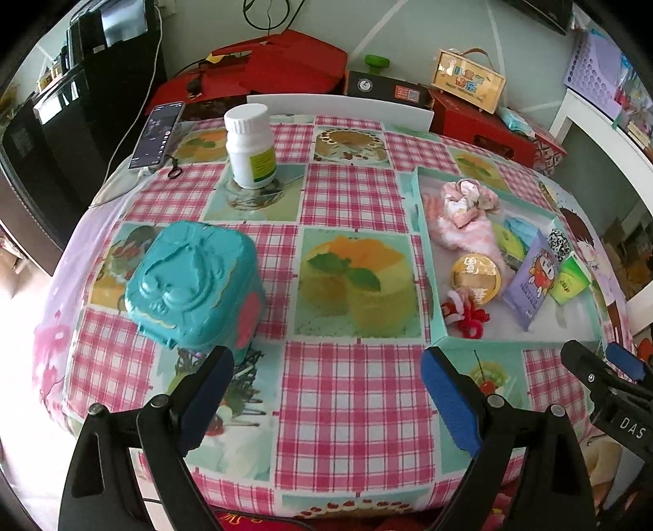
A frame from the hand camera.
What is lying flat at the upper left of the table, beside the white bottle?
A smartphone
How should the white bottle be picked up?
Grip its sides gently, keeping it upright
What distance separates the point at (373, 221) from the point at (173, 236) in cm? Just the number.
20.4
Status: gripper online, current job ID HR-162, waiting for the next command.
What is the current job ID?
The current job ID is HR-162.
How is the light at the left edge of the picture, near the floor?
Very bright, washed out
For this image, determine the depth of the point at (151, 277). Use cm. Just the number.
12.6
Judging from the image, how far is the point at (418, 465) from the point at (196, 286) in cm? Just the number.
20.1
